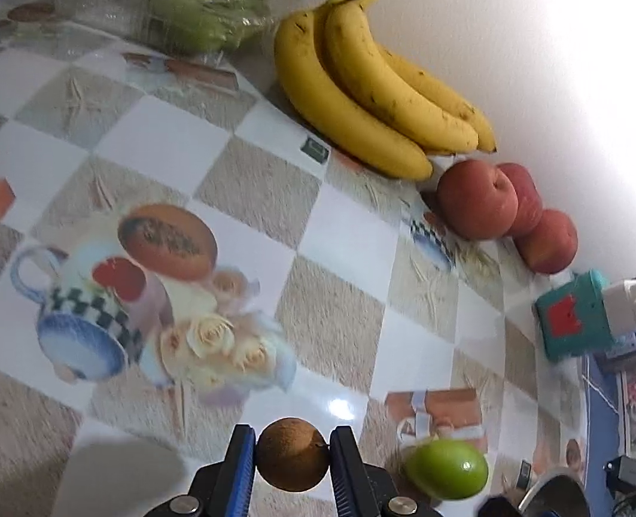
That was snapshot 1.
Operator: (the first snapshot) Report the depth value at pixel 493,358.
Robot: Its depth is about 26.8 cm.
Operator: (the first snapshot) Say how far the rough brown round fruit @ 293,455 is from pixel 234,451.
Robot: About 1.9 cm.
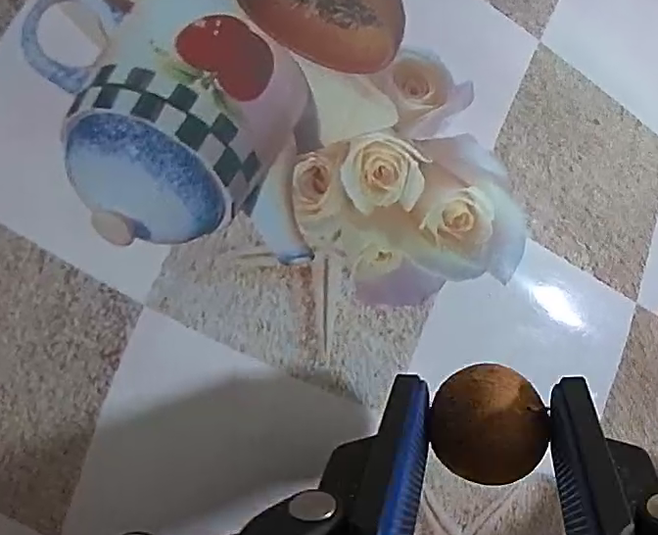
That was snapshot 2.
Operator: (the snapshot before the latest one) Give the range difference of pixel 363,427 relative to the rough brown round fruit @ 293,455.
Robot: 8.1 cm behind.
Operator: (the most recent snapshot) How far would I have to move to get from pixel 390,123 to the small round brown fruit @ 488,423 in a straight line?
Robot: It comes to 8.3 cm.
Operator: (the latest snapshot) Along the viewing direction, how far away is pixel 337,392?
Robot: About 14.6 cm from the camera.
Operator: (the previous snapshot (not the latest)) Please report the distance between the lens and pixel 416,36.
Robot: Approximately 31.0 cm.
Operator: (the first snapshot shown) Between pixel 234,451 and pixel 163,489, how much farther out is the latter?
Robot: Estimated 2.7 cm.
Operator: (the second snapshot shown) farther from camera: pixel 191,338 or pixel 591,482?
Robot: Looks like pixel 191,338.
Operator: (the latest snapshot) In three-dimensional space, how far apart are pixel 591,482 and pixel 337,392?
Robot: Roughly 7.5 cm.
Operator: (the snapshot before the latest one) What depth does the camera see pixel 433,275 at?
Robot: It's about 26.6 cm away.
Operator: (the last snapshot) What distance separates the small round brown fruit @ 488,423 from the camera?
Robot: About 11.0 cm from the camera.
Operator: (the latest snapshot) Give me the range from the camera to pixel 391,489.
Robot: The depth is 8.5 cm.
